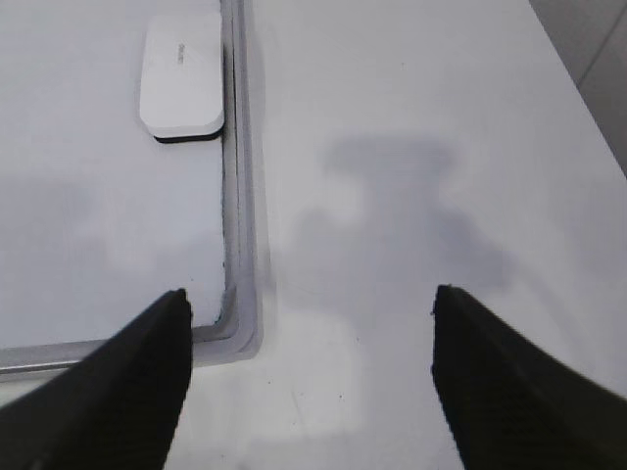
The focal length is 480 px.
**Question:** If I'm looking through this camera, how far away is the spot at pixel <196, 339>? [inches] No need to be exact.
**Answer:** 12 in

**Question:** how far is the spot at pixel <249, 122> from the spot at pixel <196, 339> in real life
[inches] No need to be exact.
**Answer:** 7 in

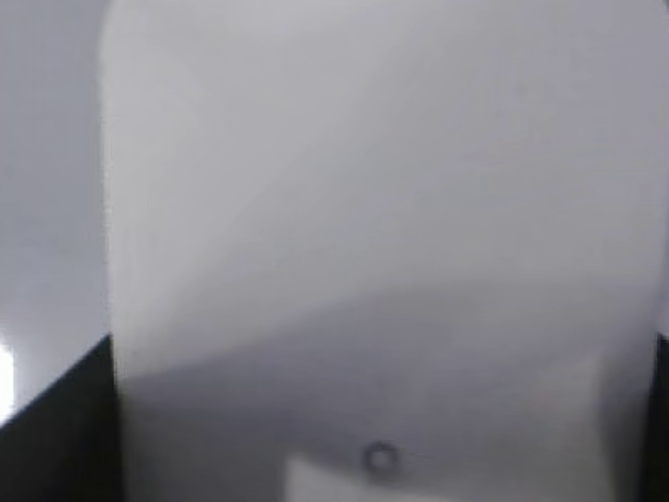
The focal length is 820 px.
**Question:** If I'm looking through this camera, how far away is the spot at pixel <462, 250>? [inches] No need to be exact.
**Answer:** 3 in

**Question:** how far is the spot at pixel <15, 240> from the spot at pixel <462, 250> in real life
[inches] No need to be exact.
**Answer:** 3 in

